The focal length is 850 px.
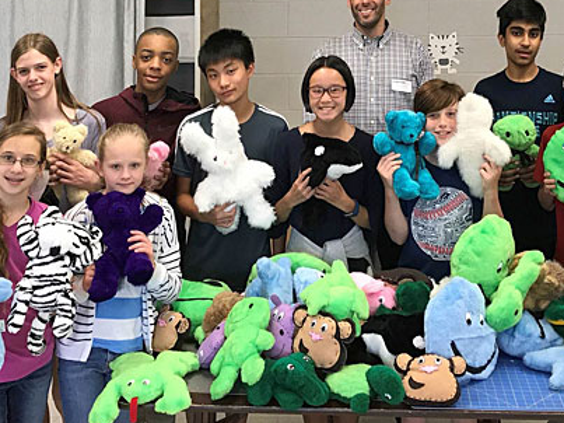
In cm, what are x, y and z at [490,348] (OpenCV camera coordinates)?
(60, 39, 241)

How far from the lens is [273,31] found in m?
4.61

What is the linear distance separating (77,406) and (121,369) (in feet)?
0.65

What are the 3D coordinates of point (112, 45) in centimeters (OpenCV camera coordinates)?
(-81, -80, 415)

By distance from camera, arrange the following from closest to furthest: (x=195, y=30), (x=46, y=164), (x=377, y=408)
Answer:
(x=377, y=408), (x=46, y=164), (x=195, y=30)

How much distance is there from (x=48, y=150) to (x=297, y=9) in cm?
210

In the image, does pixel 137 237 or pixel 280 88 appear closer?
pixel 137 237

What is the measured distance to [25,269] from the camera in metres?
2.41

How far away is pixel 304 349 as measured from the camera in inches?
93.1

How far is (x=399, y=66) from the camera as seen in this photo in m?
3.44

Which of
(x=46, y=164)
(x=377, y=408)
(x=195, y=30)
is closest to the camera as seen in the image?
(x=377, y=408)

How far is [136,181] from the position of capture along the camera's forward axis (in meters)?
2.55

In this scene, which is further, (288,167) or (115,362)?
(288,167)

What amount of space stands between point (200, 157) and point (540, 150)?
116cm

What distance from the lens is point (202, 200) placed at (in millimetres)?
2845

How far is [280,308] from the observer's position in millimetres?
2504

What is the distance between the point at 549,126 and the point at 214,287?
134cm

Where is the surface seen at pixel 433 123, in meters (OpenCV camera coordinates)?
(0.51, -0.30, 2.88)

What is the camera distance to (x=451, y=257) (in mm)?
2732

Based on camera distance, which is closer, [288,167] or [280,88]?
[288,167]

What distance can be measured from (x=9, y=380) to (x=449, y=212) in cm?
147

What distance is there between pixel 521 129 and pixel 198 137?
1116 millimetres

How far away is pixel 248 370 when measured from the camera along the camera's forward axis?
227 centimetres
